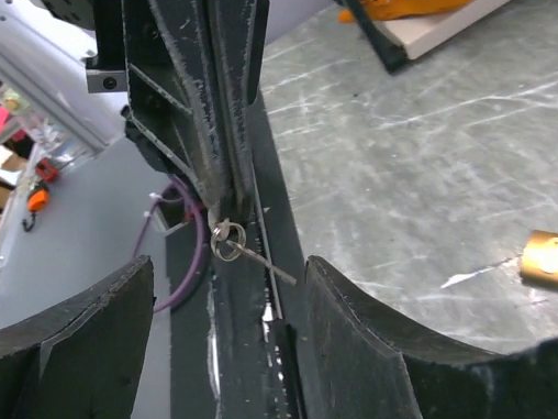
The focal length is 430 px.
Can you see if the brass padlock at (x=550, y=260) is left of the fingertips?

Nope.

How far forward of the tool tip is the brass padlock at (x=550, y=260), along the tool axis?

Roughly 7.9cm.

